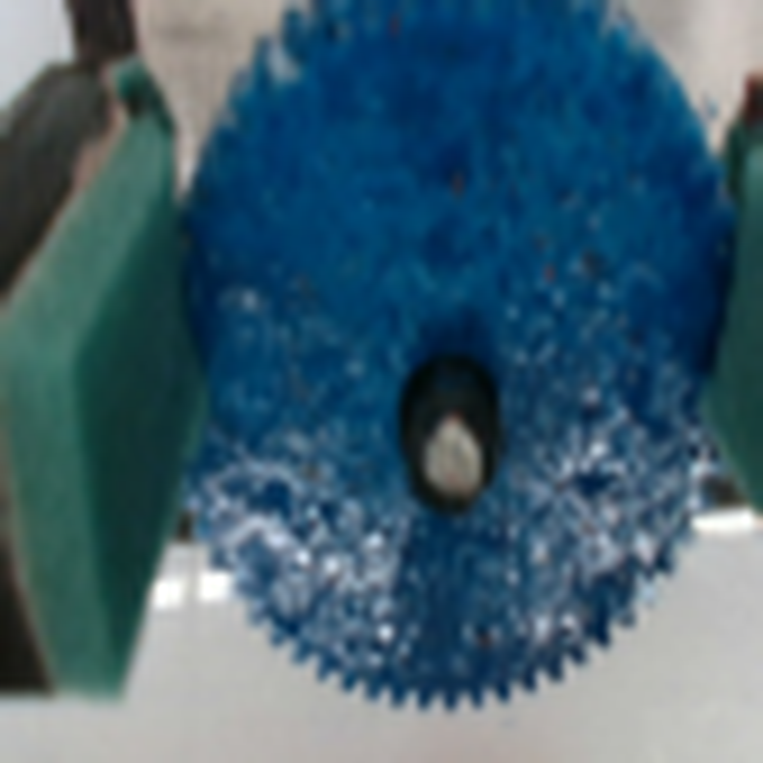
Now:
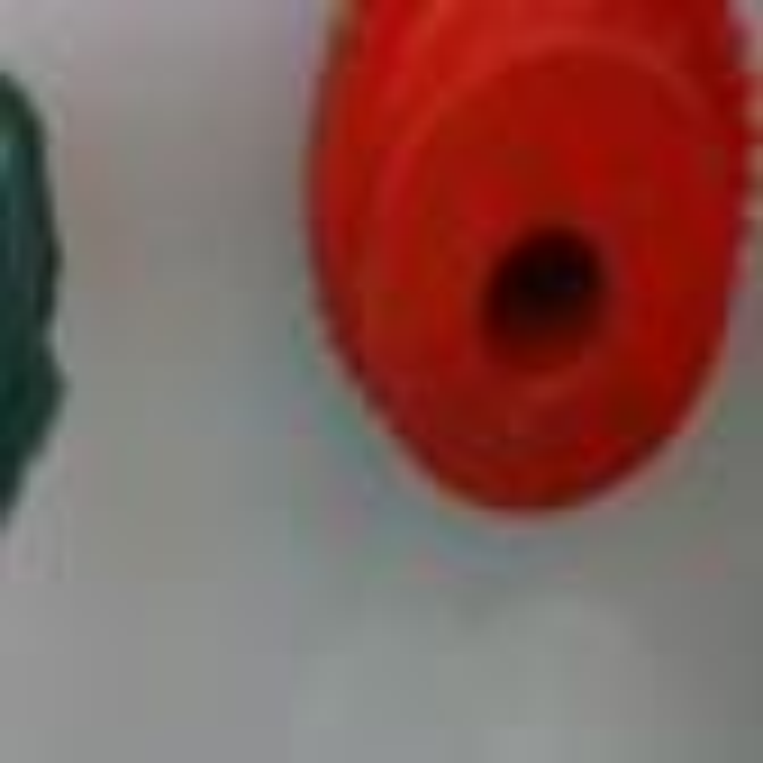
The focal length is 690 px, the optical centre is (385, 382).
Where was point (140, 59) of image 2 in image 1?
out of view
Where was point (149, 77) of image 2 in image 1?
out of view
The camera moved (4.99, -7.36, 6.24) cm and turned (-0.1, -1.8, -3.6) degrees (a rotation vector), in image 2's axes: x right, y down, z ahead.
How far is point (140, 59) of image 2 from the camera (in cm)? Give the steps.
In image 1: out of view, so can't triangulate
Depth ~ 18.3 cm
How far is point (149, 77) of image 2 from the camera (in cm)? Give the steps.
In image 1: out of view, so can't triangulate
Depth ~ 18.5 cm
